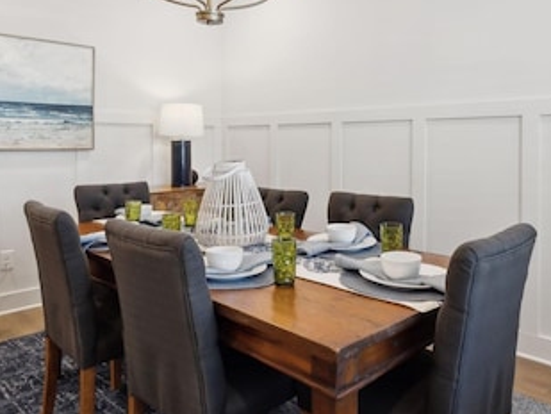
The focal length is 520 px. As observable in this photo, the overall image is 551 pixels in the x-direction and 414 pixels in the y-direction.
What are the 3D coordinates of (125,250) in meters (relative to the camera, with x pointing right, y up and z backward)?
(-0.44, -0.12, -1.55)

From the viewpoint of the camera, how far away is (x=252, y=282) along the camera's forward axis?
1726 millimetres

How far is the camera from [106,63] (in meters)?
4.00

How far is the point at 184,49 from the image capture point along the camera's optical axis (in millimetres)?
4466

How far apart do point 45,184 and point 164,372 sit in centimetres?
267

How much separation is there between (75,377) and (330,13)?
2.94 meters

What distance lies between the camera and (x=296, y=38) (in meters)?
4.08

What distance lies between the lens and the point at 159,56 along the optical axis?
4.31m

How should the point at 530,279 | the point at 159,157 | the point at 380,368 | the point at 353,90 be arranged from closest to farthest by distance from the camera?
the point at 380,368 → the point at 530,279 → the point at 353,90 → the point at 159,157

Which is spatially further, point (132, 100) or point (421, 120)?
point (132, 100)

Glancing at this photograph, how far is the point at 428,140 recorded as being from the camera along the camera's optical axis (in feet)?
10.8

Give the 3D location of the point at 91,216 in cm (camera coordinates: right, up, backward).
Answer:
(-108, -5, -306)

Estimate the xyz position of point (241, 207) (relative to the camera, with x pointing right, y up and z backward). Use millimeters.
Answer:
(-136, 4, -2105)

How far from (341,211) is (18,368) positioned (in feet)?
6.22

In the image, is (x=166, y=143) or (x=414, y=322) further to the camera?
(x=166, y=143)

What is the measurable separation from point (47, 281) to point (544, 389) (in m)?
2.39

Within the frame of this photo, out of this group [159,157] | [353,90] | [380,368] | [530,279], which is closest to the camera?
[380,368]

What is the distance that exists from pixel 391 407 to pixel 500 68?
7.27 ft

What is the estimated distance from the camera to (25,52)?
11.6 ft

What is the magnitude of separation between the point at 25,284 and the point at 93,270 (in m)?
1.89

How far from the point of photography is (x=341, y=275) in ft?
5.95

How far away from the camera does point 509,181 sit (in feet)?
9.71

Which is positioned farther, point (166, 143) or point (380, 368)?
point (166, 143)
